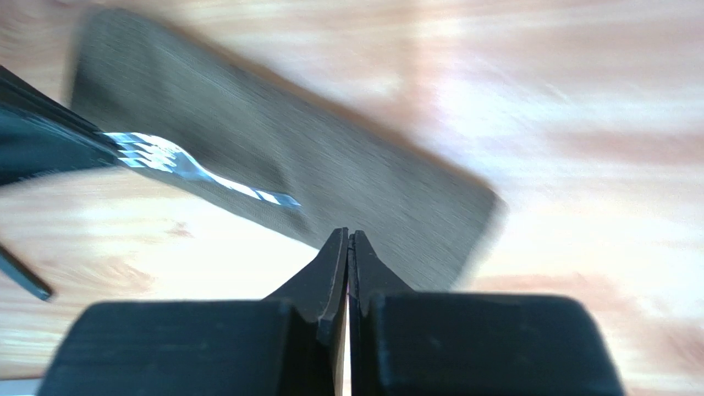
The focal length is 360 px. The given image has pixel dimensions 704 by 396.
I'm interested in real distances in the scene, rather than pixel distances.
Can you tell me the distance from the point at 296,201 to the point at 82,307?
233 mm

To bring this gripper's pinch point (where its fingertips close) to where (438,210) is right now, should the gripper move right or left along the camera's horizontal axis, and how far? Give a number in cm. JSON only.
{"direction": "right", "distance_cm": 5.8}

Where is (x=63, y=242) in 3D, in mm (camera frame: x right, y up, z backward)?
(-229, -37, -283)

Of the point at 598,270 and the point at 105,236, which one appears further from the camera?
the point at 105,236

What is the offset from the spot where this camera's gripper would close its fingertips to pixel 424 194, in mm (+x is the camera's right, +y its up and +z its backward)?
(48, 18, -70)

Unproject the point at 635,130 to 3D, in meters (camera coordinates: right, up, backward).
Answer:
(0.154, 0.035, -0.187)

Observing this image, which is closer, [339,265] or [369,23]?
[339,265]

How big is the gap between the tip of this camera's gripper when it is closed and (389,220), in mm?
85

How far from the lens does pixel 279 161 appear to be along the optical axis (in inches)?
8.90

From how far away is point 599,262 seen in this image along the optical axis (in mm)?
218

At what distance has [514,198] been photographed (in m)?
0.21

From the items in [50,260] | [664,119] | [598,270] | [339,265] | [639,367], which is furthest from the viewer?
[50,260]

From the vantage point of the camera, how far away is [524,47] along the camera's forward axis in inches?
7.13

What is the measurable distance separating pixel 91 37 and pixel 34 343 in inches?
11.99

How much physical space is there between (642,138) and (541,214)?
63 millimetres

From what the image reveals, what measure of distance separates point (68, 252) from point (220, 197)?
0.15 metres

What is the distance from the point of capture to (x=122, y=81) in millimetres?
223

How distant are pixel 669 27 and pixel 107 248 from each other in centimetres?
38.1

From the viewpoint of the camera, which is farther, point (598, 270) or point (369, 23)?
point (598, 270)

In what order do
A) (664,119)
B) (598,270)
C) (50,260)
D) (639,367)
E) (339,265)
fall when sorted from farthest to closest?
(50,260)
(639,367)
(598,270)
(664,119)
(339,265)

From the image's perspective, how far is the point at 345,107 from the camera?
0.21 meters

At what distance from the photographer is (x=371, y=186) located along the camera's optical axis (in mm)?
223

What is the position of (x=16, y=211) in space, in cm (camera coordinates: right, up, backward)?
(-26.2, -1.2, -27.8)

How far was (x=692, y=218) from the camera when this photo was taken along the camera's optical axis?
0.20 m

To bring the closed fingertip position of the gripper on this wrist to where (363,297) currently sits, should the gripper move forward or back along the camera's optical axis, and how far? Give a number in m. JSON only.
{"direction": "back", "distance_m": 0.071}

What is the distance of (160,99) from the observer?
0.22 metres

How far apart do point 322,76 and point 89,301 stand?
28.2 centimetres
